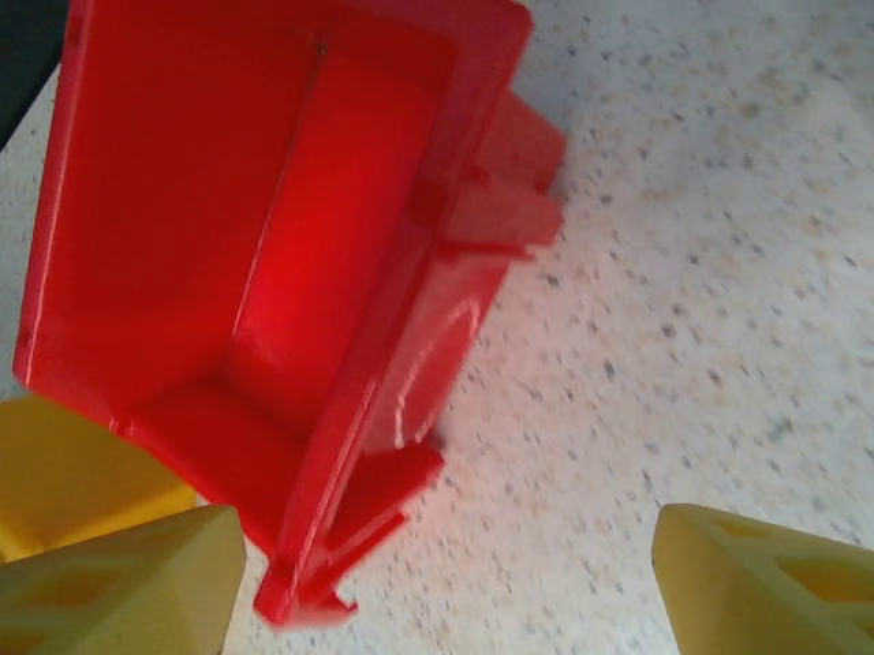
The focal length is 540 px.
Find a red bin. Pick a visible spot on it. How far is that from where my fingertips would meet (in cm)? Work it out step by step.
Where the fingertips would meet: pixel (446, 531), depth ≈ 9.3 cm
Red bin: pixel (246, 232), depth ≈ 20.4 cm
Forward = object depth − fingertip depth = 20.4 − 9.3 = 11.1 cm
Right of the fingertips ≈ -7.5 cm
Down from the fingertips ≈ -7.3 cm
Total distance = √(forward² + right² + down²) = √(11.1² + (-7.5)² + (-7.3)²) = 15.3 cm
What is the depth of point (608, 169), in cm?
15.4
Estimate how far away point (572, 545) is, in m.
0.172
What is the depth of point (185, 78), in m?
0.154
